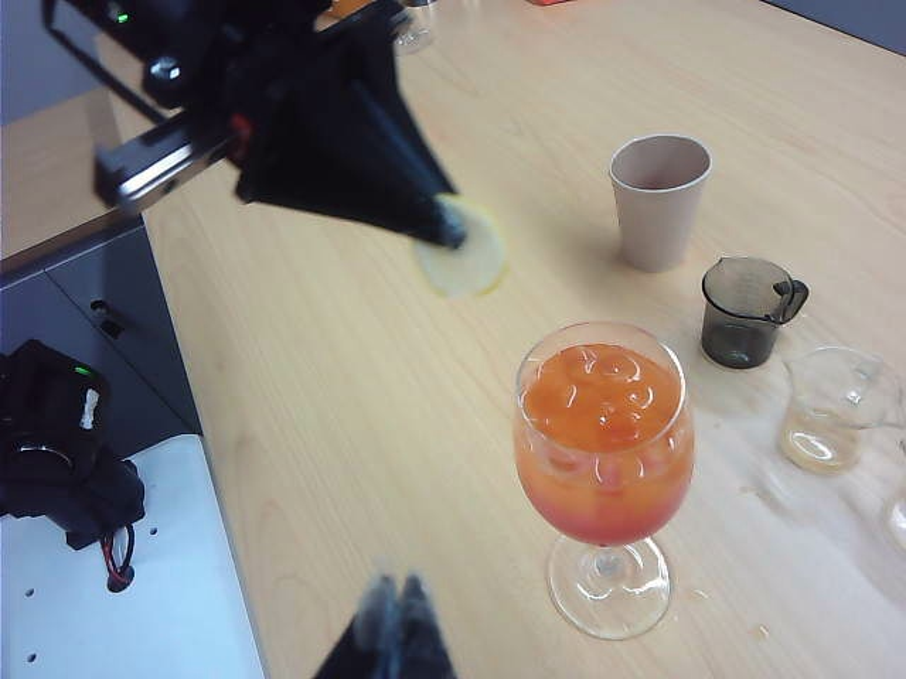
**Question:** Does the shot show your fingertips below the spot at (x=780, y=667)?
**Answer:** No.

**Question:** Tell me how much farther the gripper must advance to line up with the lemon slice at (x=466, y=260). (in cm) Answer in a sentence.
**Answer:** To be level with the lemon slice at (x=466, y=260), the gripper must still advance 16.8 cm.

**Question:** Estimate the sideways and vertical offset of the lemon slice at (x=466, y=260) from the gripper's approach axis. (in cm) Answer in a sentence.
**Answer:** To center the lemon slice at (x=466, y=260) on the tool axis, the gripper moves 0.7 cm to the right and 2.4 cm down.

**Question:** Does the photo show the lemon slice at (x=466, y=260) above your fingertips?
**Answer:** Yes.

